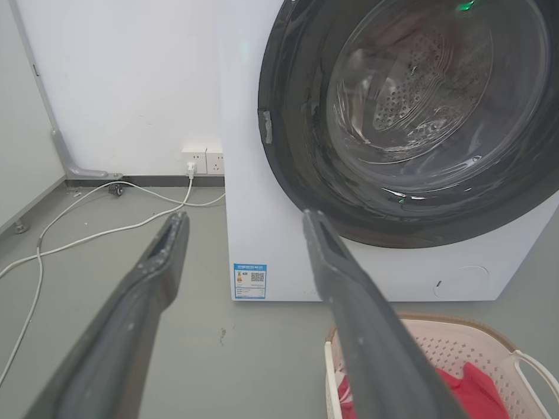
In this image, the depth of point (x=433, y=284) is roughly 0.676 m.
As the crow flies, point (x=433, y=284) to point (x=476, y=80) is 0.428 m.
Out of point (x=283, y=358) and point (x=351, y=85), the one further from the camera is point (x=283, y=358).
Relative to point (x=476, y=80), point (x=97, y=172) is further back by 0.698 m.
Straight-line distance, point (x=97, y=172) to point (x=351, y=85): 1.119 m.
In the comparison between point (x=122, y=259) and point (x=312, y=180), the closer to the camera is point (x=312, y=180).
